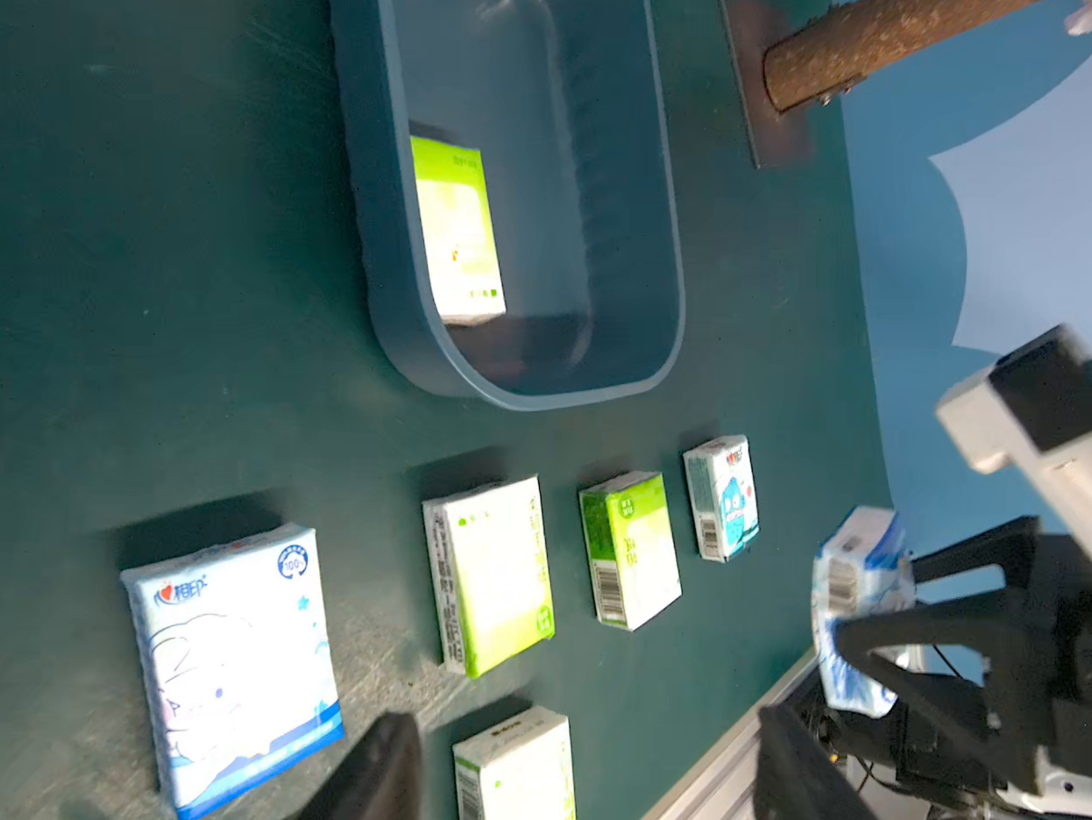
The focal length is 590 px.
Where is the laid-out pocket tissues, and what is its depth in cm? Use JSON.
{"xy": [231, 660], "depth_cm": 18.5}
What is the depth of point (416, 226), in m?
0.20
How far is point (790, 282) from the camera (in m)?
0.55
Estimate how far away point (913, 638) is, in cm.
23.3
